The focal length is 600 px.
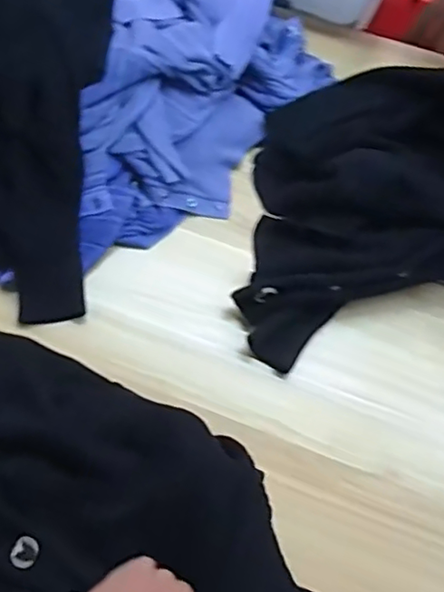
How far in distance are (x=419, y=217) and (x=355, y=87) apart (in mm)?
223

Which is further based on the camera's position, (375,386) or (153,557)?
(375,386)

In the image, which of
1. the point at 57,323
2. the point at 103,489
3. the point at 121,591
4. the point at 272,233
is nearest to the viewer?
the point at 121,591

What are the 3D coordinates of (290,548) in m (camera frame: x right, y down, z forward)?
(0.069, 0.266, 0.666)

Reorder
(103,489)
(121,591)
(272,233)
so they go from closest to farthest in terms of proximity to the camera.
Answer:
(121,591), (103,489), (272,233)

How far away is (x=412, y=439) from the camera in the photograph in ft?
2.260

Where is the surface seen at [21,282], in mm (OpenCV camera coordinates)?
(-239, -17, 688)

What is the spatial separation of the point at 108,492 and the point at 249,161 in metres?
0.469

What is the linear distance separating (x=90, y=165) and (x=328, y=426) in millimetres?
421

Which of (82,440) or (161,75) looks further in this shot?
(161,75)

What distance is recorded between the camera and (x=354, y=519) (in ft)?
2.231

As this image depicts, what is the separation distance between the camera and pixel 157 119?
2.432ft

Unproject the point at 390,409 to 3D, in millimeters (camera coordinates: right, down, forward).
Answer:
(183, 124, 702)

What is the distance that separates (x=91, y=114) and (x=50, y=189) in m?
0.106

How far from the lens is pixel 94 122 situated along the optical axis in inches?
28.09

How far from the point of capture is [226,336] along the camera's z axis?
74.0 centimetres

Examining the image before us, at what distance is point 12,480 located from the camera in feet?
1.909

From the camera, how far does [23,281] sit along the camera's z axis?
68.9 cm

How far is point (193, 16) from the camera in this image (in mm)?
801

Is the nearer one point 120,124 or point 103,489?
point 103,489

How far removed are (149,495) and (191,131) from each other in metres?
0.450

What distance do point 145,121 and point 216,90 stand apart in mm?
109

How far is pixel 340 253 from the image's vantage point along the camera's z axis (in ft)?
2.371
